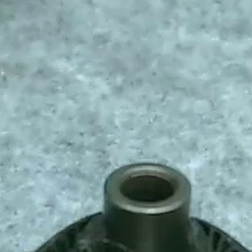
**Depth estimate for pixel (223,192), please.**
Around 6.0 in.

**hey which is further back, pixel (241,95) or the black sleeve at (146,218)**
That would be pixel (241,95).

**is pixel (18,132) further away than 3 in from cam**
yes

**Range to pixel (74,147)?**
It's about 6.3 in away.

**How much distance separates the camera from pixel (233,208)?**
It's roughly 6.0 in from the lens.

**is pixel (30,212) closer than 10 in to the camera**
yes

